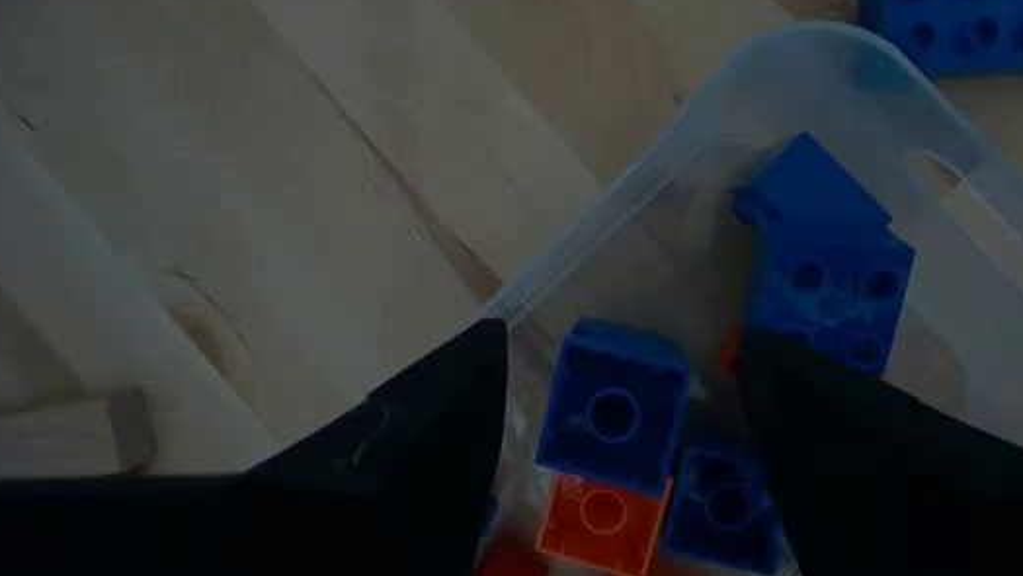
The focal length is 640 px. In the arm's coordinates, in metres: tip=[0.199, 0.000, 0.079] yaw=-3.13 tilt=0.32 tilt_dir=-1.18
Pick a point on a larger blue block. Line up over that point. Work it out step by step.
Larger blue block: pixel (1018, 6)
Where the gripper would land: (638, 278)
Offset right in the picture ≈ 0.102 m
Offset up in the picture ≈ 0.077 m
Picture right, in the arm's axes = (cos(yaw), sin(yaw)) = (cos(-3.13), sin(-3.13)) = (-1.000, -0.012)
Picture up, in the arm's axes = (-sin(yaw), cos(yaw)) = (0.012, -1.000)
Move = offset right * picture right + offset up * picture up = 0.102 * (-1.000, -0.012) + 0.077 * (0.012, -1.000) = (-0.101, -0.078) m
Goal = tip + move = (0.199, 0.000) + (-0.101, -0.078) = (0.098, -0.078) m
Distance to move = sqrt((-0.101)^2 + (-0.078)^2) = 0.128 m
Lined up already (within 0.02 m)? 0.128 >= 0.02, so no
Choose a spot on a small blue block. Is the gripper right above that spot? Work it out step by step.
Small blue block: pixel (623, 370)
Where the gripper would land: (638, 278)
Offset right in the picture ≈ -0.002 m
Offset up in the picture ≈ -0.017 m
Picture right, in the arm's axes = (cos(yaw), sin(yaw)) = (cos(-3.13), sin(-3.13)) = (-1.000, -0.012)
Picture up, in the arm's axes = (-sin(yaw), cos(yaw)) = (0.012, -1.000)
Move = offset right * picture right + offset up * picture up = -0.002 * (-1.000, -0.012) + (-0.017) * (0.012, -1.000) = (0.002, 0.017) m
Goal = tip + move = (0.199, 0.000) + (0.002, 0.017) = (0.201, 0.017) m
Distance to move = sqrt(0.002^2 + 0.017^2) = 0.017 m
Lined up (within 0.02 m)? 0.017 < 0.02, so yes
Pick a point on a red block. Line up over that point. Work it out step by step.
Red block: pixel (600, 524)
Where the gripper would land: (638, 278)
Offset right in the picture ≈ -0.009 m
Offset up in the picture ≈ -0.066 m
Picture right, in the arm's axes = (cos(yaw), sin(yaw)) = (cos(-3.13), sin(-3.13)) = (-1.000, -0.012)
Picture up, in the arm's axes = (-sin(yaw), cos(yaw)) = (0.012, -1.000)
Move = offset right * picture right + offset up * picture up = -0.009 * (-1.000, -0.012) + (-0.066) * (0.012, -1.000) = (0.008, 0.066) m
Goal = tip + move = (0.199, 0.000) + (0.008, 0.066) = (0.207, 0.066) m
Distance to move = sqrt(0.008^2 + 0.066^2) = 0.066 m
Lined up already (within 0.02 m)? 0.066 >= 0.02, so no
